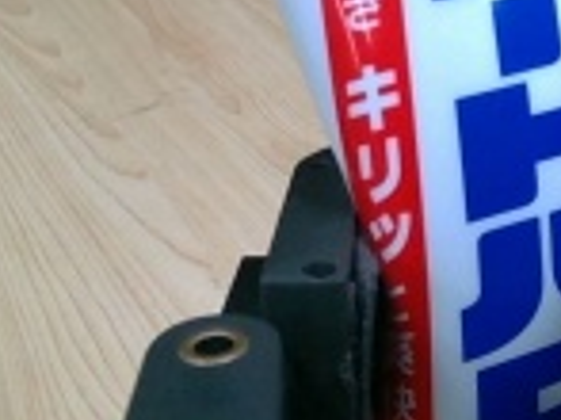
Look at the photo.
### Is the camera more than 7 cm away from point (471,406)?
yes

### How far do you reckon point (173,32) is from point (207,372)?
41.7 cm

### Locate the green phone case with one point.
not in frame

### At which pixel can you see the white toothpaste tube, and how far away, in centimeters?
(467,74), 7.6 cm

